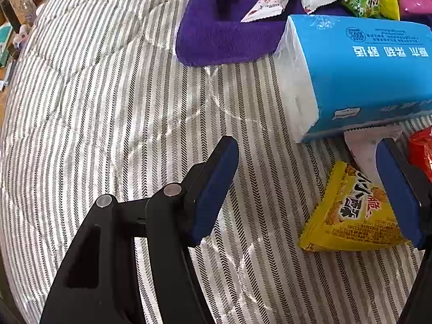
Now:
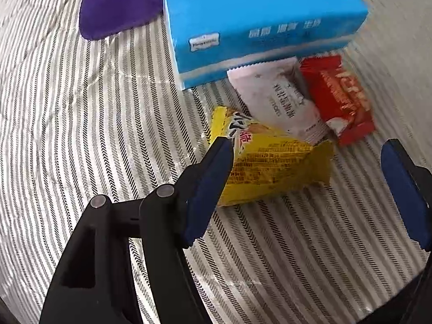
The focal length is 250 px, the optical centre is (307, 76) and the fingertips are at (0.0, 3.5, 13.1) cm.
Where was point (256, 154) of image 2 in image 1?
[383, 222]
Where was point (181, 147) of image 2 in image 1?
[296, 200]
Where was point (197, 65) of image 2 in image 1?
[327, 127]
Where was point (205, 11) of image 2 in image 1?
[347, 82]
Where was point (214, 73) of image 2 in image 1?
[334, 132]
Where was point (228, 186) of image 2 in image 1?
[341, 239]
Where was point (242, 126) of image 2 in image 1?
[367, 190]
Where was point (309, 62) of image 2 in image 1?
[415, 133]
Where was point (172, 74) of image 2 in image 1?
[286, 124]
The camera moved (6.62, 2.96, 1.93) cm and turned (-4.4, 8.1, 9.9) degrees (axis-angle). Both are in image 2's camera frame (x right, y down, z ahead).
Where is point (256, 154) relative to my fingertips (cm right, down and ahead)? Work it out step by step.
Same point in image 1: (383, 222)
Lens distortion: too large to triangulate
Depth by eye: about 12.3 cm
Right of the camera: about -2.6 cm
Down from the camera: about 4.0 cm
Offset = (right, down, depth) - fingertips = (-2.6, 4.0, 12.3) - (0.0, 3.5, 13.1) = (-2.6, 0.5, -0.8) cm
Would the fingertips close on that exact spot? maybe
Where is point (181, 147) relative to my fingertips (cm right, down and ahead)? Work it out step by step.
Same point in image 1: (296, 200)
Lens distortion: too large to triangulate
Depth by eye: about 14.8 cm
Right of the camera: about -8.4 cm
Down from the camera: about 4.8 cm
Offset = (right, down, depth) - fingertips = (-8.4, 4.8, 14.8) - (0.0, 3.5, 13.1) = (-8.4, 1.3, 1.7) cm
Would the fingertips close on that exact spot? no
